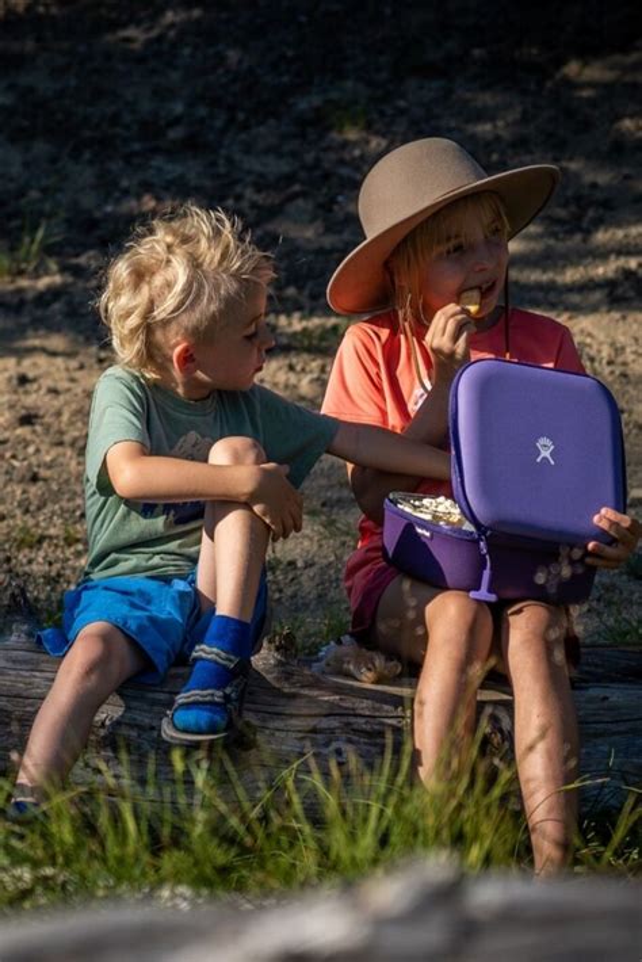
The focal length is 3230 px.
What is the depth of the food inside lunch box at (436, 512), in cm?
776.0
